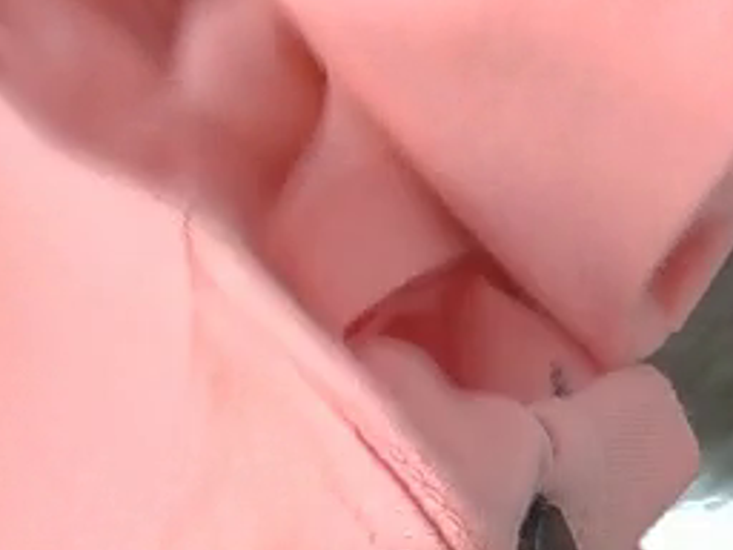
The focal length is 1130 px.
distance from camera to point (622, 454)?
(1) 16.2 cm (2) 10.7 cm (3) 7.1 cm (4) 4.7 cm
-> (1)
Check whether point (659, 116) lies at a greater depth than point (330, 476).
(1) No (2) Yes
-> (2)
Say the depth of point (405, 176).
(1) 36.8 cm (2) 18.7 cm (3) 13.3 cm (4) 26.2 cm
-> (2)
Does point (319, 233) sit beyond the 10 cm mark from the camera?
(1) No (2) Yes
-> (2)
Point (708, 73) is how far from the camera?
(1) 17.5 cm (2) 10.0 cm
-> (1)
